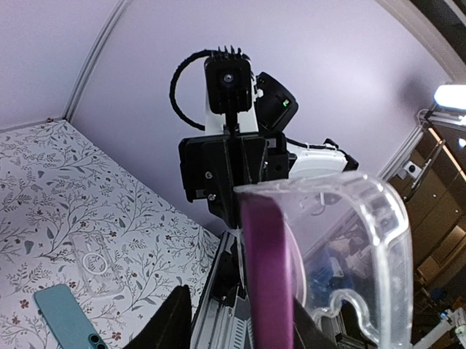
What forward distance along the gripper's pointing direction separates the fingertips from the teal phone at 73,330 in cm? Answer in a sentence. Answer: The remaining forward travel before the fingers are even with the teal phone at 73,330 is 8.7 centimetres.
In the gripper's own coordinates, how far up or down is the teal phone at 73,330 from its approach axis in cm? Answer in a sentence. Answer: In the end effector frame, the vertical misalignment between the approach axis and the teal phone at 73,330 is 27.0 centimetres down.
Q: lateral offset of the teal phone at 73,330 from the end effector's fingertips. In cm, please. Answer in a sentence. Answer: Seen from the wrist camera, the teal phone at 73,330 is offset from the fingertips by 25.4 centimetres to the left.
